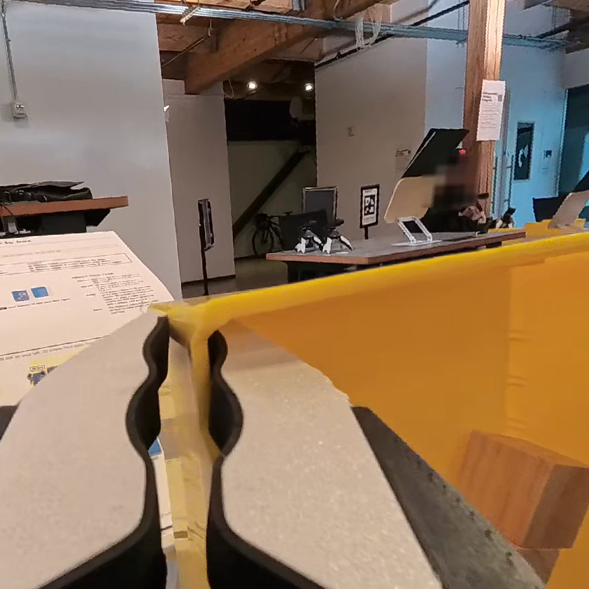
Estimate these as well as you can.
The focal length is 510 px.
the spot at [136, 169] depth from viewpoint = 188in
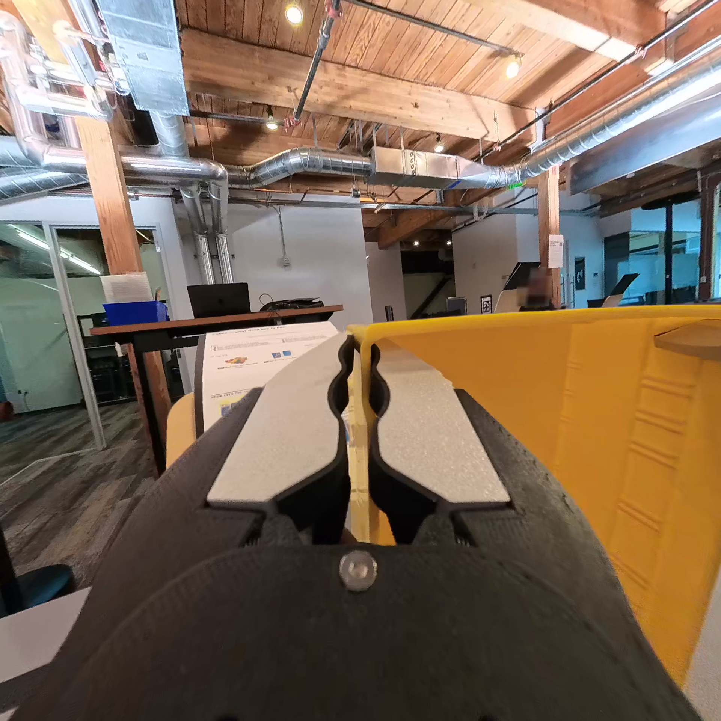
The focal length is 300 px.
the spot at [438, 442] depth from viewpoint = 3in
